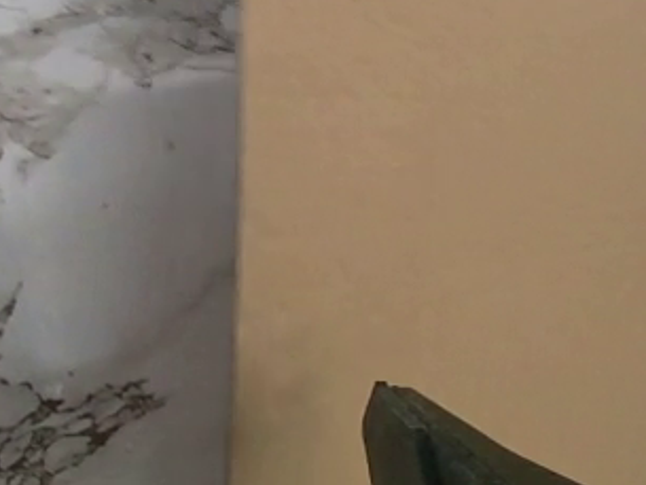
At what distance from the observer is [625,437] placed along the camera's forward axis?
0.276 meters

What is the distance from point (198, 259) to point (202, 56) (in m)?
0.071

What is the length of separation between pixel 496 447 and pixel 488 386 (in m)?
0.111

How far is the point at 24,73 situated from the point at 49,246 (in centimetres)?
5.2

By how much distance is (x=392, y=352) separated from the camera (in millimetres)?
197

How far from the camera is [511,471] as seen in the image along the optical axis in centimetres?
10.4

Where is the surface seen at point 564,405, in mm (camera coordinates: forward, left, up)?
(249, -69, -47)

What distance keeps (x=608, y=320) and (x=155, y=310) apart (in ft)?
0.446

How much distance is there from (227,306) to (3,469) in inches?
3.68

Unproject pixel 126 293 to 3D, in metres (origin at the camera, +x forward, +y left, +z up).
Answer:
(0.247, 0.060, -0.015)

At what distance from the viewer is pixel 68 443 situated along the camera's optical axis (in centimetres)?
22.4

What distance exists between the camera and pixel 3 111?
0.228m

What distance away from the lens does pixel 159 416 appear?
0.248 meters

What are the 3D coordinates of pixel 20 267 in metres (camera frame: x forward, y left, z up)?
(0.223, 0.085, -0.007)

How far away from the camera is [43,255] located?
0.752 feet

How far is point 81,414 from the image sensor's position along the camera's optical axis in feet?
0.750

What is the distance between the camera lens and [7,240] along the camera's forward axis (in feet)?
0.727
